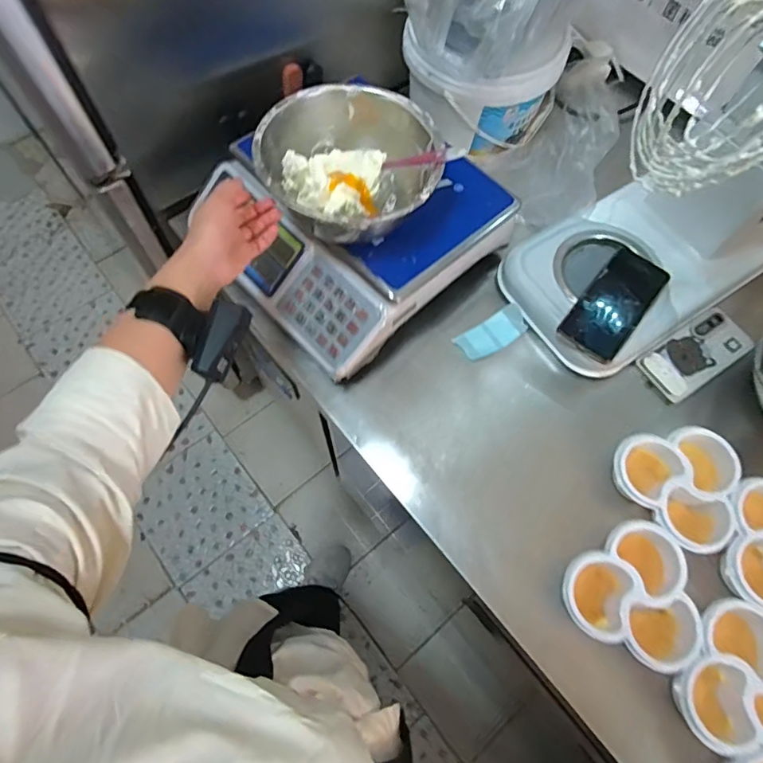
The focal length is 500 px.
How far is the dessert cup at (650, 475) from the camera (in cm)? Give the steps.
Opposite edges: (615, 450), (660, 497)
Actual span across the line of sight: about 7.7 cm
Span in the image = sqrt((660 - 615)^2 + (497 - 450)^2) = 65 px
Depth = focal length * actual span / span in the image = 500 * 7.7 / 65 = 59.2 cm
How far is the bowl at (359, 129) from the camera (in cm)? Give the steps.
Opposite edges: (253, 166), (443, 166)
Actual span across the line of sight: about 22.4 cm
Span in the image = 443 - 253 = 190 px
Depth = focal length * actual span / span in the image = 500 * 22.4 / 190 = 58.9 cm
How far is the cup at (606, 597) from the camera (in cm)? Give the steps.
Opposite edges: (613, 555), (584, 632)
Actual span across the line of sight: about 9.2 cm
Span in the image = sqrt((613 - 584)^2 + (632 - 555)^2) = 82 px
Depth = focal length * actual span / span in the image = 500 * 9.2 / 82 = 56.1 cm
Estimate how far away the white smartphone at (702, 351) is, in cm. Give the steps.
Opposite edges: (653, 386), (737, 325)
Actual span across the line of sight: about 14.2 cm
Span in the image = sqrt((737 - 653)^2 + (386 - 325)^2) = 104 px
Depth = focal length * actual span / span in the image = 500 * 14.2 / 104 = 68.3 cm
